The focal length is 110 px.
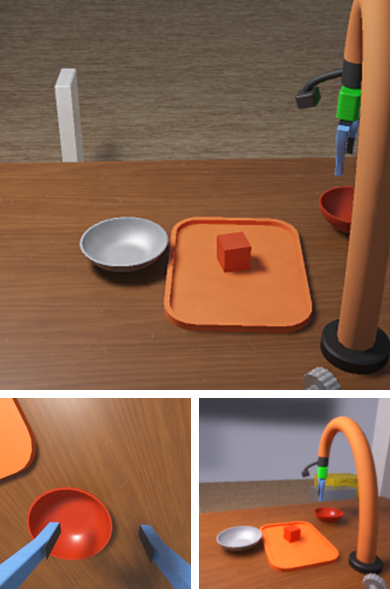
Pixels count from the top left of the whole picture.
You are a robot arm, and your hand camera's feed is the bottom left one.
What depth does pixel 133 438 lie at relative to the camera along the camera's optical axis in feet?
0.556

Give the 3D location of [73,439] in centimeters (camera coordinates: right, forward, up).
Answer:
(-3.2, 17.4, 8.2)

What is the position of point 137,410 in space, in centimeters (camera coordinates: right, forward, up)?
(6.0, 15.8, 11.6)

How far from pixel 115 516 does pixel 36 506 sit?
5.29 inches

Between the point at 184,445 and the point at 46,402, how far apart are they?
210 millimetres

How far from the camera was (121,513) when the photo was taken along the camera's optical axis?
211 millimetres

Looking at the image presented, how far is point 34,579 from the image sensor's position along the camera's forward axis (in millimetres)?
276

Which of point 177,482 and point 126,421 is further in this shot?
point 177,482

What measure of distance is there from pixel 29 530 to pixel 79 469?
11.9cm

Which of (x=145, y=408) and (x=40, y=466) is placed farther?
(x=40, y=466)

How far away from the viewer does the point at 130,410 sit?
0.520 feet

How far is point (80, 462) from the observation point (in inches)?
7.28

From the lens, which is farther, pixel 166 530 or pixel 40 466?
pixel 166 530

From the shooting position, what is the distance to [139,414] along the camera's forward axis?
15.9 cm

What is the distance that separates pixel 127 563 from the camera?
250 millimetres

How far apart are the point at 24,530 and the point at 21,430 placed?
0.176m

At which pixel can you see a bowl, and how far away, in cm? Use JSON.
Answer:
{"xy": [75, 520], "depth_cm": 21.5}

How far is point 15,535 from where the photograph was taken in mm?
237
